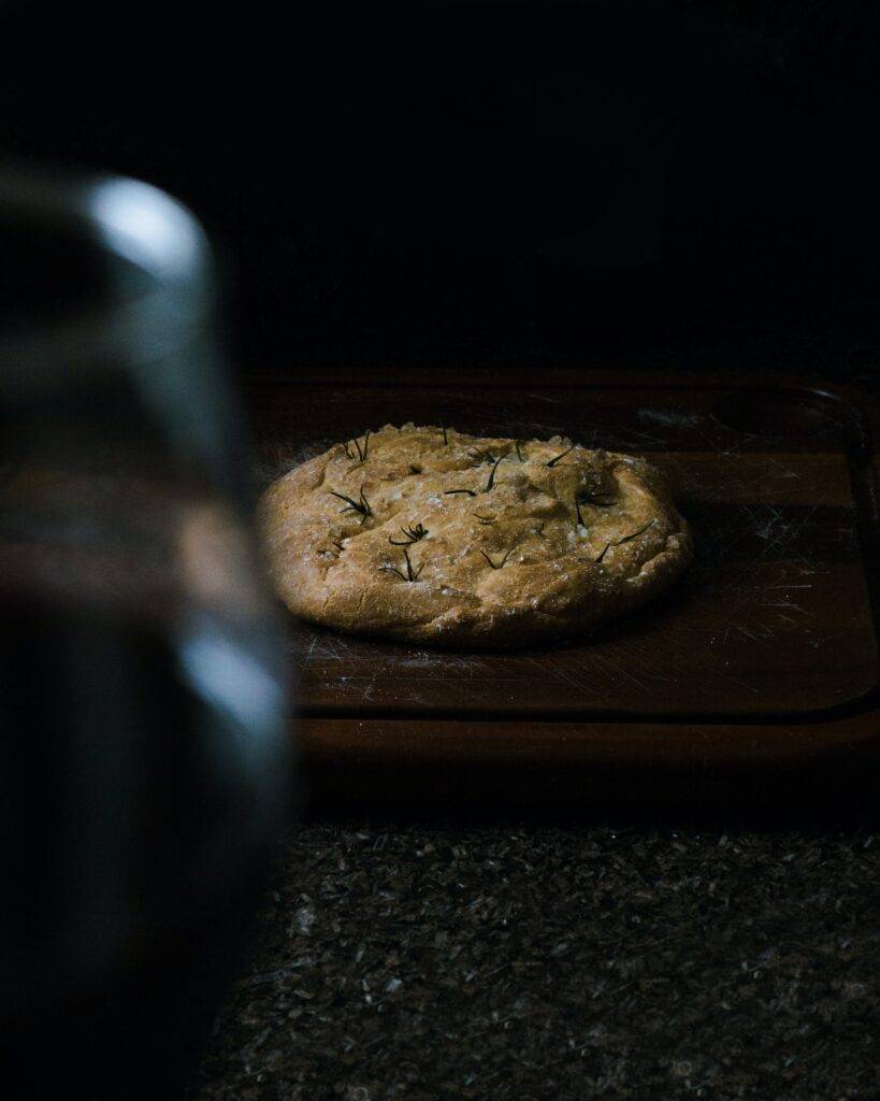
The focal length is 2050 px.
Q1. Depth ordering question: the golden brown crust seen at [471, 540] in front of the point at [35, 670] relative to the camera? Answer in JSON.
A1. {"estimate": false}

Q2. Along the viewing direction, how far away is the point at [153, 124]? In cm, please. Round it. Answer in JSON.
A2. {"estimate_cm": 156}

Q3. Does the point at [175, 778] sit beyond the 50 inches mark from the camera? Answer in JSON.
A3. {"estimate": false}

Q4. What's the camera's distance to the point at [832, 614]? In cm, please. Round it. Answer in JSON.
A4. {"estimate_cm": 116}

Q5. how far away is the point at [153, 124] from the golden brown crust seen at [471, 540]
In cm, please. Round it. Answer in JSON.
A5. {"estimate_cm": 56}

